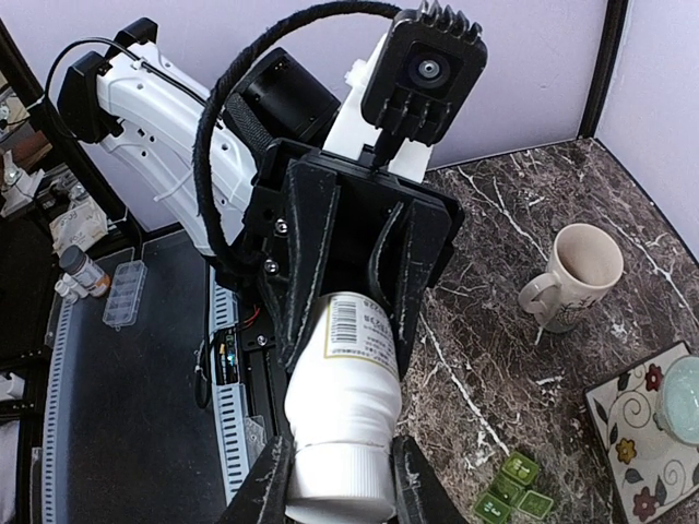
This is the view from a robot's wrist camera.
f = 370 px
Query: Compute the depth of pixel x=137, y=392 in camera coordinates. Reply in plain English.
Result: 504 mm.
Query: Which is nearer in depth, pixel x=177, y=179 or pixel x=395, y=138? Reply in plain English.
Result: Pixel x=395, y=138 is closer to the camera.
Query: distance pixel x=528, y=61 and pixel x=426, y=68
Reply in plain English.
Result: I'd say 629 mm.
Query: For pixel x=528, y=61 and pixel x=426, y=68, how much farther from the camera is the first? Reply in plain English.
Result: Depth difference is 447 mm.
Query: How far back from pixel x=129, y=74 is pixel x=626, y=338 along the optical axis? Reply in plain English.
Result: It's 175 mm deeper.
